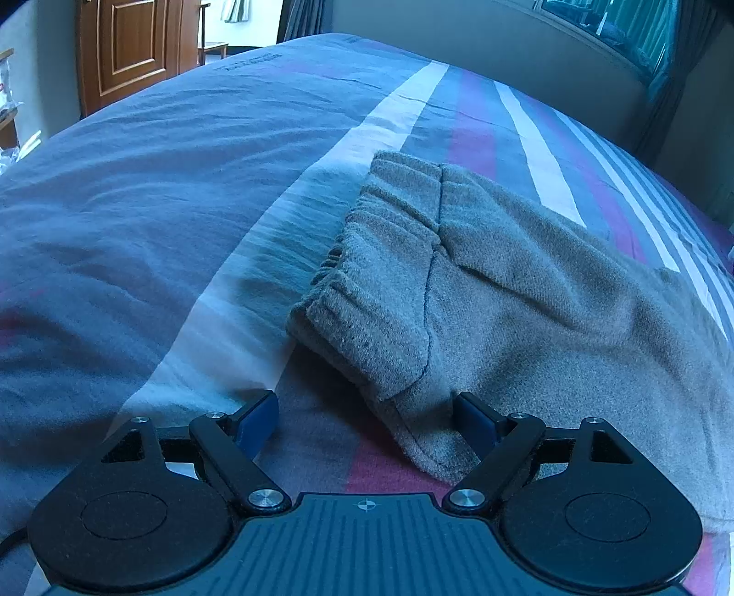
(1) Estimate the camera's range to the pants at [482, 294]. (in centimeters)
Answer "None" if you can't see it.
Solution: 16.2
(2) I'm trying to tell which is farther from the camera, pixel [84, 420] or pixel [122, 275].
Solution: pixel [122, 275]
